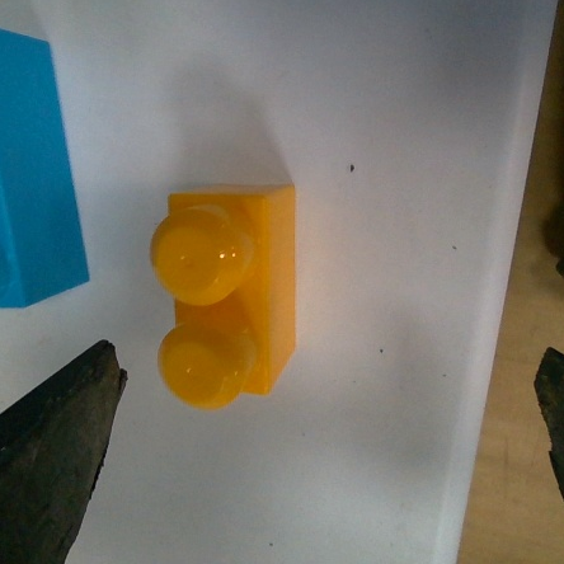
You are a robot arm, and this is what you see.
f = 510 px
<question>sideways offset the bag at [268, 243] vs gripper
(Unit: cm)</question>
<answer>I can't tell, because I don't see any bag.</answer>
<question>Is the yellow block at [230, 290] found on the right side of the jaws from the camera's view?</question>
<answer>no</answer>
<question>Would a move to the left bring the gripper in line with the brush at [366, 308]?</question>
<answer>I can't find the brush in this picture.</answer>
